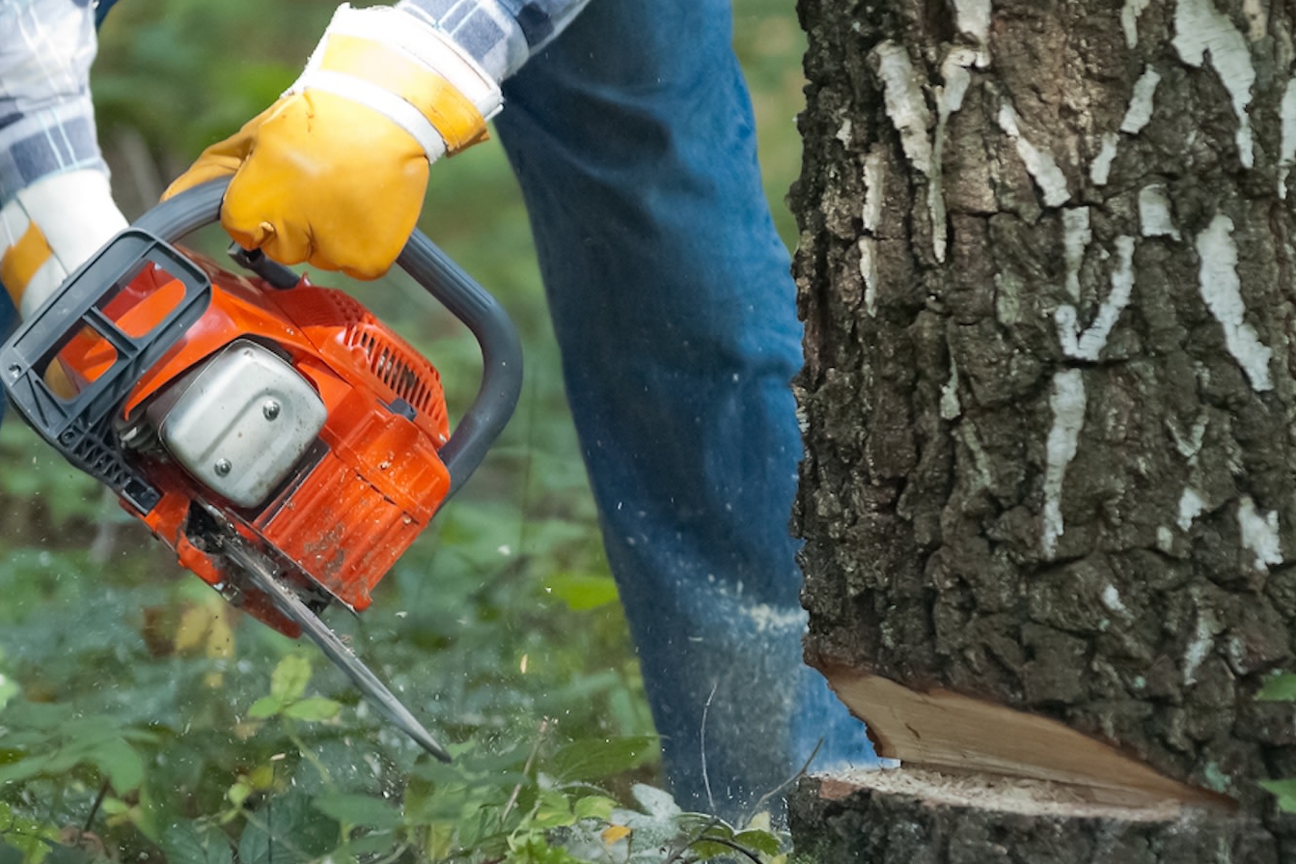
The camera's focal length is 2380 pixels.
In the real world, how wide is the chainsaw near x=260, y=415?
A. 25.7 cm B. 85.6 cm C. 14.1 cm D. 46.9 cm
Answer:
A. 25.7 cm
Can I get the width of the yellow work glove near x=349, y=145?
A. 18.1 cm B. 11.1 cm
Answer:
B. 11.1 cm
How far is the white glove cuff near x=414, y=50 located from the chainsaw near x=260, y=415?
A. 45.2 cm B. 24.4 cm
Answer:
B. 24.4 cm
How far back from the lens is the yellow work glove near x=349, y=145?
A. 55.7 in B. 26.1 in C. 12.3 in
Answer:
A. 55.7 in
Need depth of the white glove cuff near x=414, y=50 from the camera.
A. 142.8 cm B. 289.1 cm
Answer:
A. 142.8 cm
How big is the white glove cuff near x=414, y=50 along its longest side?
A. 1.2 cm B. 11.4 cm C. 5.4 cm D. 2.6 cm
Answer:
B. 11.4 cm
